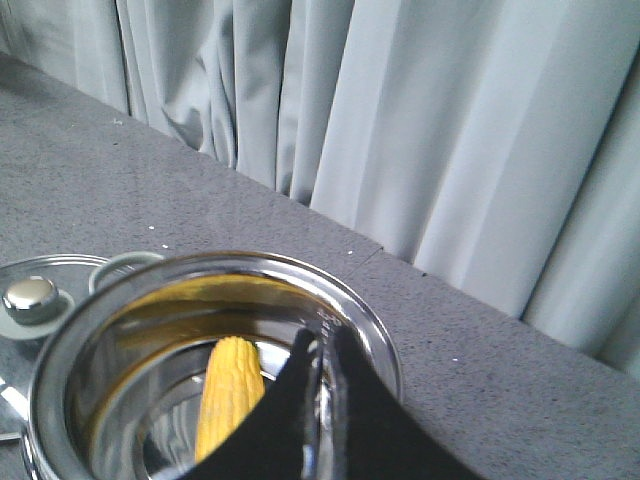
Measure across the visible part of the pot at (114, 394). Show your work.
Real size: about 23.1 cm
Edges: (29, 419), (362, 300)
Apparent size = sqrt((362 - 29)^2 + (419 - 300)^2) = 354 px
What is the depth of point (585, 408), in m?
0.50
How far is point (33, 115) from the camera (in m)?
0.88
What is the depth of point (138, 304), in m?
0.38
